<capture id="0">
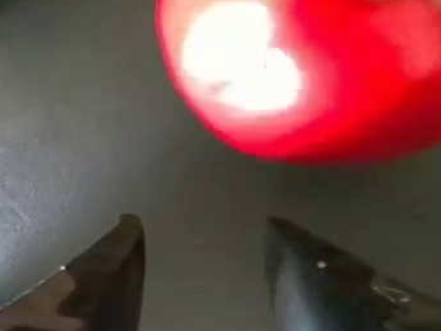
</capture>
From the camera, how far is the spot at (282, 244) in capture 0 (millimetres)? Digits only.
92

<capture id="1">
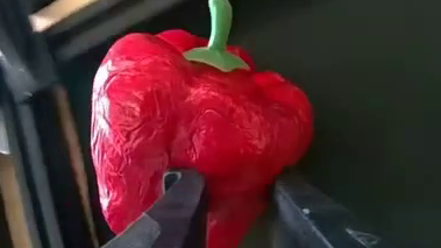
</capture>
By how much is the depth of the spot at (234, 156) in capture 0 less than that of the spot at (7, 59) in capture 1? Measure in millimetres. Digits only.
37

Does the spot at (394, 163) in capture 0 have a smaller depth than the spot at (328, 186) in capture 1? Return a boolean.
True

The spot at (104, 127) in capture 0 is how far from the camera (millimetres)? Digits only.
126

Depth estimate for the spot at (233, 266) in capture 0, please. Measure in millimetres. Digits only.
126

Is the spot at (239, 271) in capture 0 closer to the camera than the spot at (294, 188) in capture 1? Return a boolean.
False

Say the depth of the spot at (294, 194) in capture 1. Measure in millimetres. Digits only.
87

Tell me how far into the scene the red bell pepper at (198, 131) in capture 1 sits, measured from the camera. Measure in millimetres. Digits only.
104

